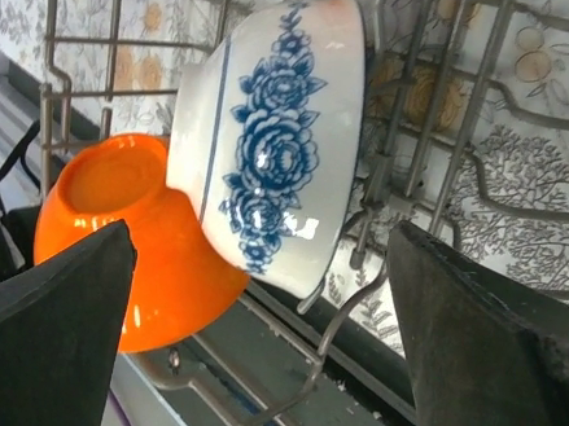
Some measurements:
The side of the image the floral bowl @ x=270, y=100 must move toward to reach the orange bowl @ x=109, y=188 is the left.
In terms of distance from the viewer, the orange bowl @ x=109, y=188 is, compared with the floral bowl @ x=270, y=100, farther.
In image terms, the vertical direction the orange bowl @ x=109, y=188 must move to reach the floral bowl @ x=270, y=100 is up.
